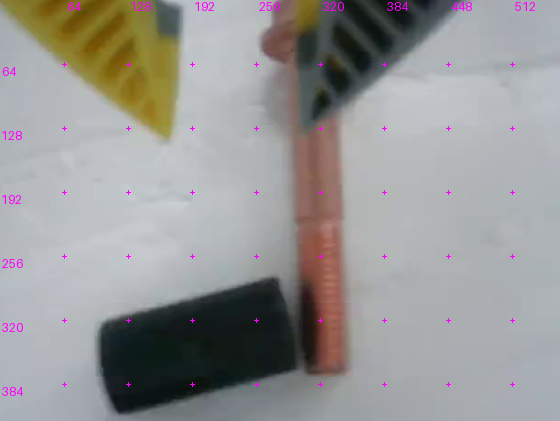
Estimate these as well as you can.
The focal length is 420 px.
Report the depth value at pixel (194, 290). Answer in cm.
Around 17.2 cm.
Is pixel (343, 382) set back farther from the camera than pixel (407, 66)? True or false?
True.
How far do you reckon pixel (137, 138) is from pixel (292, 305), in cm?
roughly 9.1 cm
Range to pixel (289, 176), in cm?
Depth: 16.5 cm.
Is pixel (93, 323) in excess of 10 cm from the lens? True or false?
True.
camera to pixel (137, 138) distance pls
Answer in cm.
Somewhere near 16.1 cm.
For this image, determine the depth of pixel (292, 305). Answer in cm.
17.6 cm or so.
